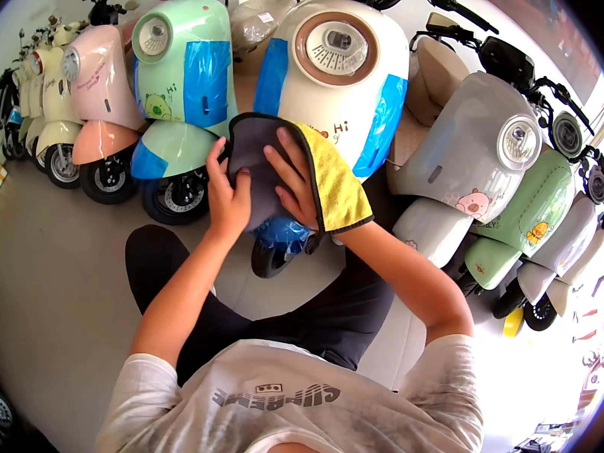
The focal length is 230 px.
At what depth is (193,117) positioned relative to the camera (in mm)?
602

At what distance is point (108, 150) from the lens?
2.666ft

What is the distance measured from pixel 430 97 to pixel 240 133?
3.030 feet

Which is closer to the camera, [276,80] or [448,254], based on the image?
[276,80]

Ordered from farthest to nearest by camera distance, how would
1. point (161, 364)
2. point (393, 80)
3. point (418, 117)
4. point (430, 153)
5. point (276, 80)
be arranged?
point (418, 117)
point (430, 153)
point (276, 80)
point (393, 80)
point (161, 364)

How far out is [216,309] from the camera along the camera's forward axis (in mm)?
493

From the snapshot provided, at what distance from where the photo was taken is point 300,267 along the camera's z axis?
1.001m

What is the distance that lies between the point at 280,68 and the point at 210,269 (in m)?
0.447

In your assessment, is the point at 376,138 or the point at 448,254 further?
the point at 448,254

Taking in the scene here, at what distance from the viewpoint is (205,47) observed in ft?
1.497

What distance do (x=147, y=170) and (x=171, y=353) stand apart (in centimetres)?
66.2

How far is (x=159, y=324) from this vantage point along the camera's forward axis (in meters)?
0.297

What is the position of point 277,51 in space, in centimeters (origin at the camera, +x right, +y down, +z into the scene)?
(-4.7, -40.2, 41.9)

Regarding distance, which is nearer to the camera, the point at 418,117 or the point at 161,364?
the point at 161,364

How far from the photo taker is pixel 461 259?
92.4 cm

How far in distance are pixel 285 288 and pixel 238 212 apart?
2.230ft

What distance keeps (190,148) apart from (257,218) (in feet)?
1.579

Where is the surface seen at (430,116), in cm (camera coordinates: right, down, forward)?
(58.6, -49.1, 84.3)

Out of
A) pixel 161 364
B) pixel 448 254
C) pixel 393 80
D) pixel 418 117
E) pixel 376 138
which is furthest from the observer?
pixel 418 117

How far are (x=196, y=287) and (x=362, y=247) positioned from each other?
0.270m

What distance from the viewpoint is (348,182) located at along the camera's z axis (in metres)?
0.321

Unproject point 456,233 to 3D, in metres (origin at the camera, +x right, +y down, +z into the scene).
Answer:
(0.504, 0.021, 0.632)

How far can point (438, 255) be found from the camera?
2.318ft
